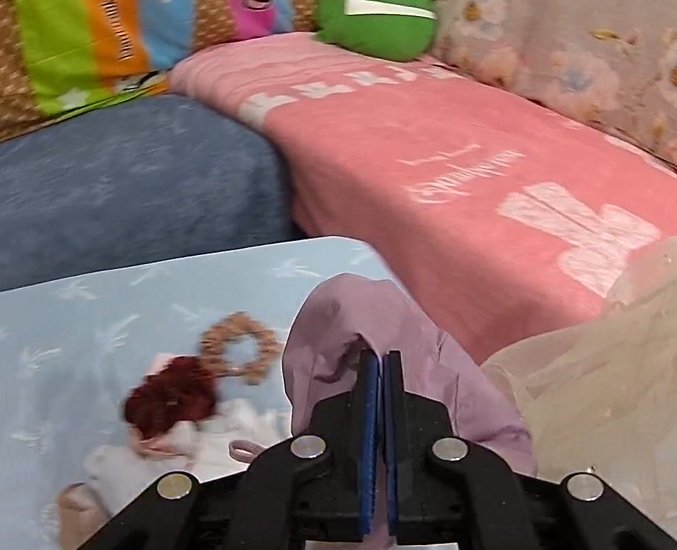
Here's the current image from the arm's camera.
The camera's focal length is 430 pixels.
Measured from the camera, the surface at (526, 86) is 1.00m away.
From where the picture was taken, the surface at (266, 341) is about 0.39m away.
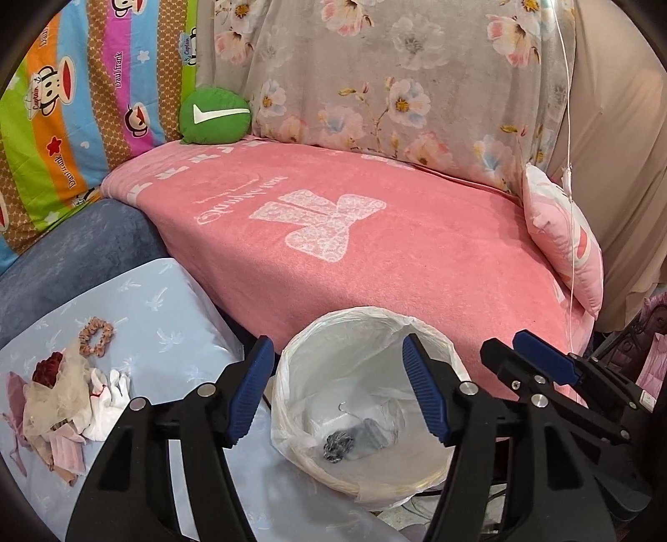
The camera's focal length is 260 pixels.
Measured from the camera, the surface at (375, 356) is 0.40m away.
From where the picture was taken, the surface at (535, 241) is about 0.50m away.
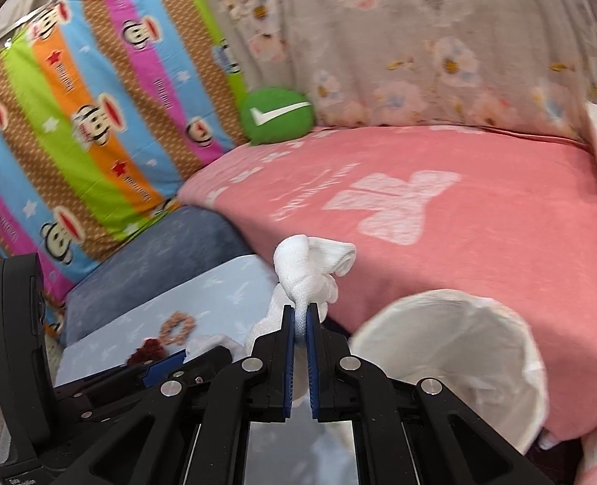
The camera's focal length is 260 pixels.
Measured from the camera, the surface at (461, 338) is 0.31m away.
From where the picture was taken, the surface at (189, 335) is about 0.41m away.
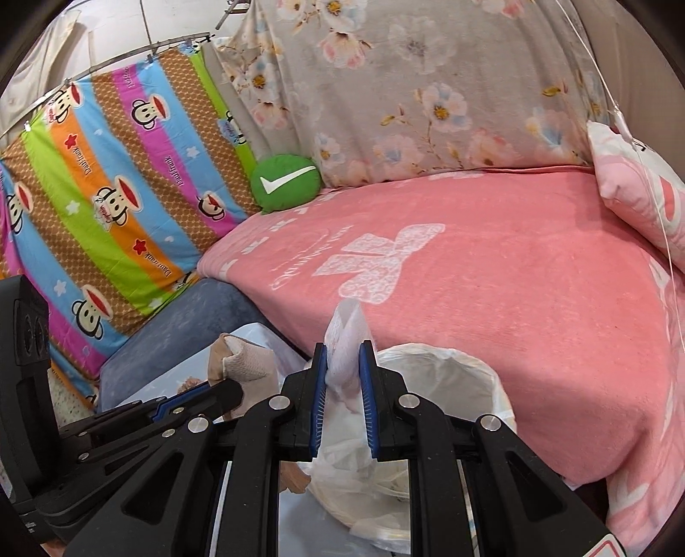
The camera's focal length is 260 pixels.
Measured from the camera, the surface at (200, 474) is 0.05m away.
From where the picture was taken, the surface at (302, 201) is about 1.22m away.
